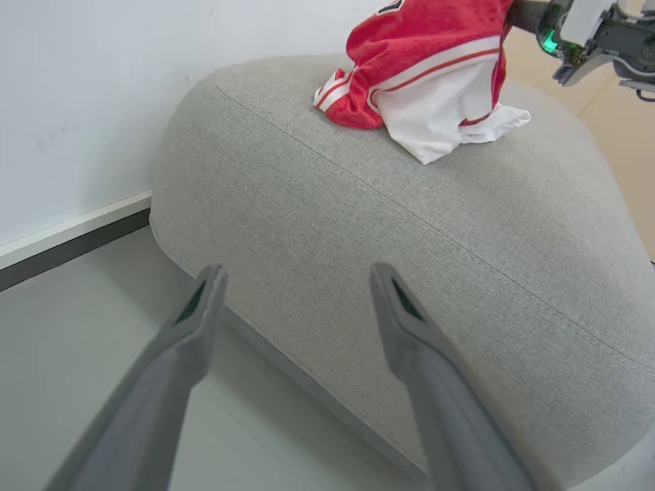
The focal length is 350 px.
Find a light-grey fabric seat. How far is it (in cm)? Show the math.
Location: (419, 245)
Opposite edges: (221, 69), (648, 429)
Size in the image = sqrt((648 - 221)^2 + (429 - 69)^2) = 559 px
Physical size ≈ 50.5 cm
Depth = focal length * physical size / size in the image = 350 * 50.5 / 559 = 31.6 cm
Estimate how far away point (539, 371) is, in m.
0.27
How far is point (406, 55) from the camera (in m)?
0.31
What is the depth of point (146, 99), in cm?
48.5
